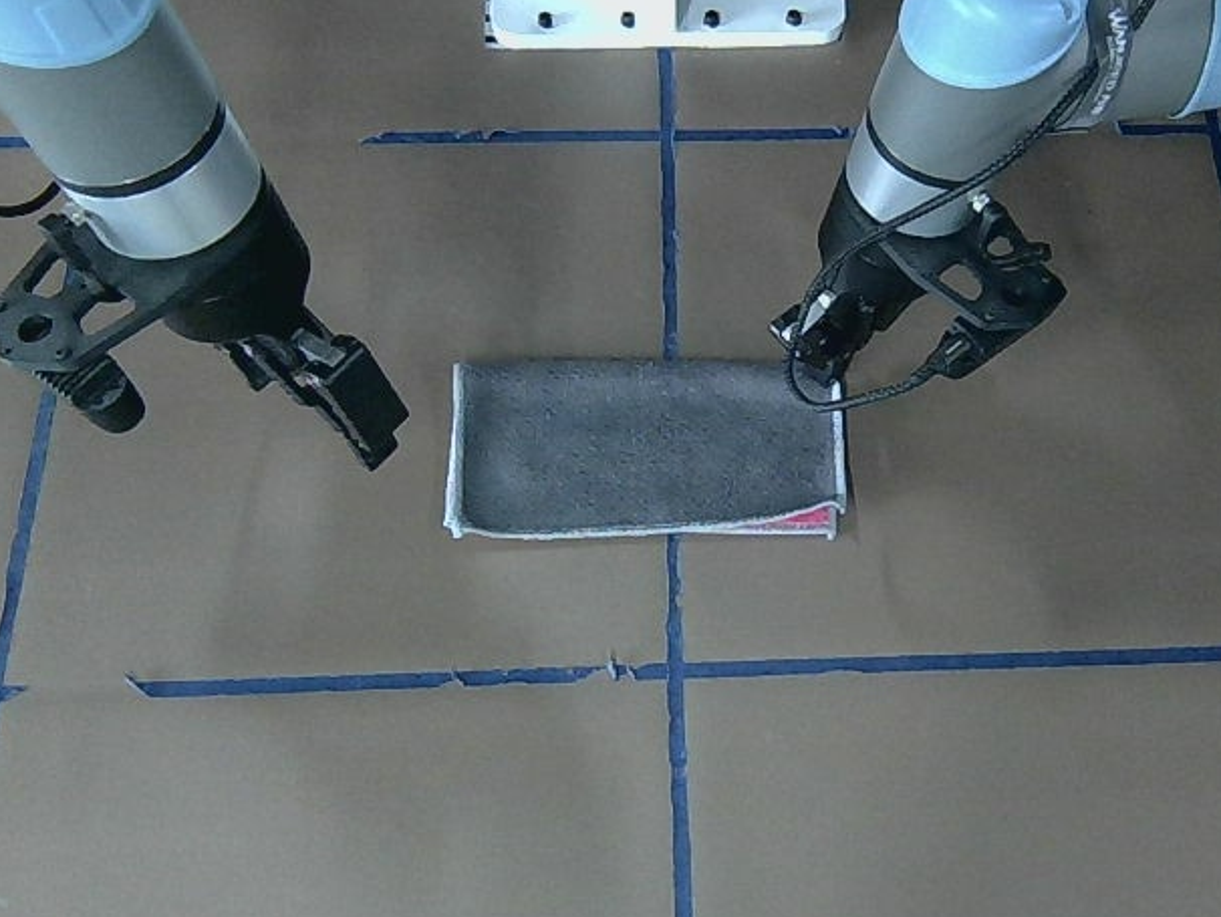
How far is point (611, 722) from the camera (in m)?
0.817
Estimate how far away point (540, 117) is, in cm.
99.8
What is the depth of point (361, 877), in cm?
77.9
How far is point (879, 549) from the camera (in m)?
0.876
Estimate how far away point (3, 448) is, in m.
0.876
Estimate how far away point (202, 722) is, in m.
0.811
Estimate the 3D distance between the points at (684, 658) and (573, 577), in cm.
8.5
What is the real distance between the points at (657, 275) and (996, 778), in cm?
40.3
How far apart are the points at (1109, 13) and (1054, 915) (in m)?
0.481
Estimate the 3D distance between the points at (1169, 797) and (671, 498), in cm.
34.9
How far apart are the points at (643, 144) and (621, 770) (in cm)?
45.2
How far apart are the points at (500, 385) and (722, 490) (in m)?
0.158
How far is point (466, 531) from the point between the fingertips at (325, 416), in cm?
12.9
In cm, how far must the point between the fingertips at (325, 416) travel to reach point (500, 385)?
15.1
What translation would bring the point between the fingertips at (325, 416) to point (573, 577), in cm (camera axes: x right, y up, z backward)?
12.2, -9.3, -9.3
